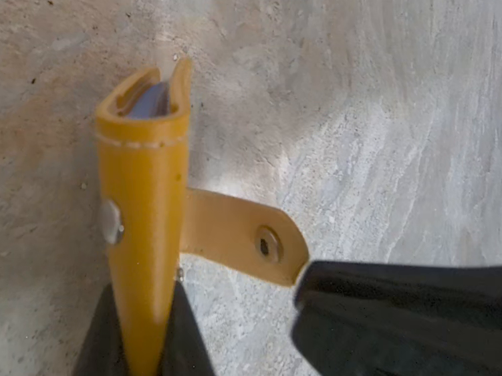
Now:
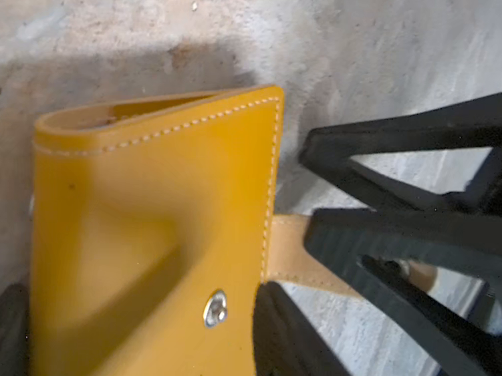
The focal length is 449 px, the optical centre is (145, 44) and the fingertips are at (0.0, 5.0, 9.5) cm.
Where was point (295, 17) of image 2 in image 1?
[252, 86]
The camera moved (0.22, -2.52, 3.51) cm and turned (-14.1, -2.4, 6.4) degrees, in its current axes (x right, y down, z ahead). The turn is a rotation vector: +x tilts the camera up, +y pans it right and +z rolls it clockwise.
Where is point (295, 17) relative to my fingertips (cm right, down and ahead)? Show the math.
Same point in image 1: (252, 86)
Lens distortion: small
With the camera's turn undone = (252, 86) rotated by (14.1, 2.4, -6.4) degrees = (271, -39)
Shift in y = -39 − 17 = -56 px
Pixels from centre = -39 − 44 = -83 px
Depth = (focal length × move down − pixels from centre × move ahead) ÷ shift = (449 × (-2.52) − (-83) × 3.51) ÷ (-56) = (-1131.48 − (-291.33)) ÷ (-56) = -840.15 ÷ (-56) = 15.0 cm
Right of the camera = (x − centre x) × depth ÷ focal length = (295 − 145) × 15.0 ÷ 449 = 5.0 cm
Down from the camera = (y − centre y) × depth ÷ focal length = (17 − 44) × 15.0 ÷ 449 = -0.9 cm
Offset = (right, down, depth) − fingertips = (5.0, -0.9, 15.0) − (0.0, 5.0, 9.5) = (5.0, -5.9, 5.5) cm
Between the fingers? no
